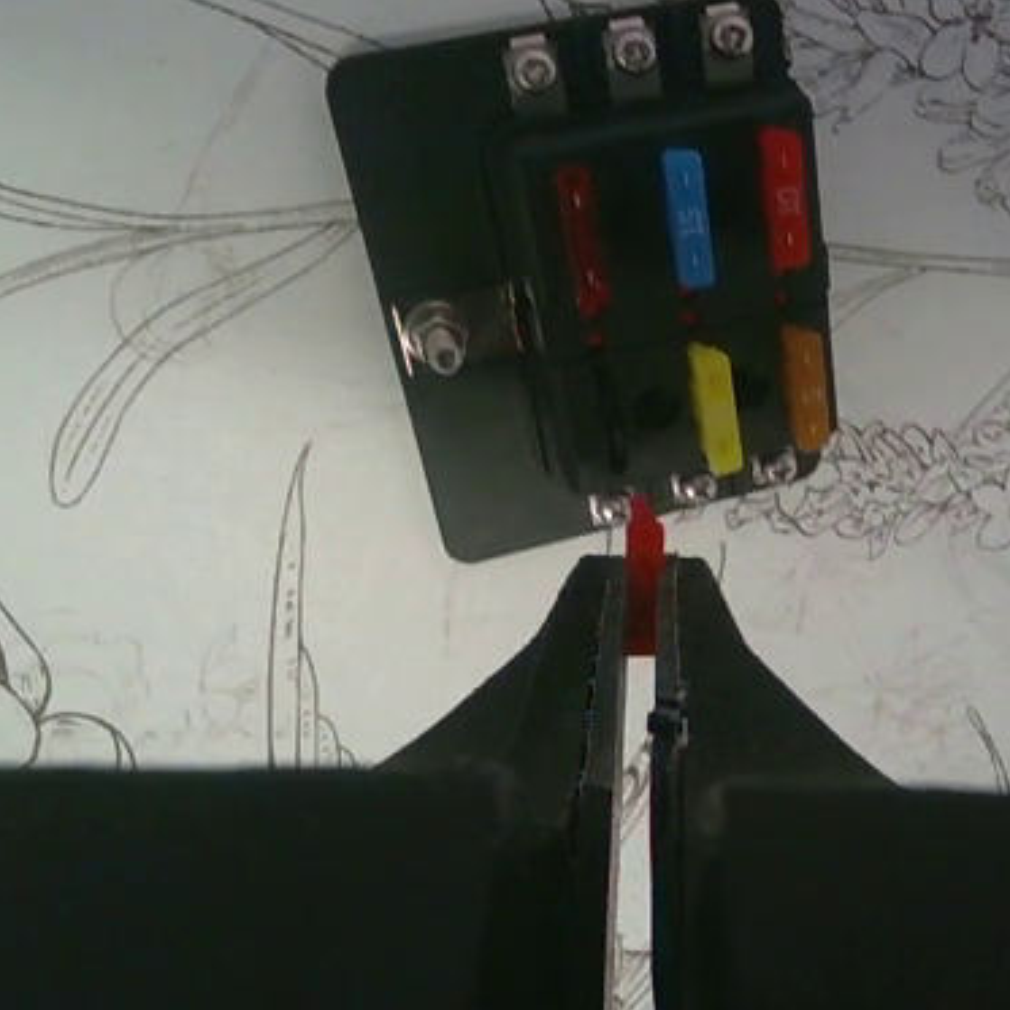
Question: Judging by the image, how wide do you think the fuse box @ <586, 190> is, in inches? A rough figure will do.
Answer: 3 in

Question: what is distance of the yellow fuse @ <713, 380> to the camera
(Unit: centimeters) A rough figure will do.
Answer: 16 cm

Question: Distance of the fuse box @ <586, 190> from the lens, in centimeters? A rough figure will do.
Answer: 15 cm

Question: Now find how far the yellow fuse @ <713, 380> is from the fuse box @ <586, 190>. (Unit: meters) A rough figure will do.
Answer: 0.03 m

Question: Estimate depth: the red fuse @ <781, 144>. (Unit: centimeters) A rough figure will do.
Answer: 15 cm

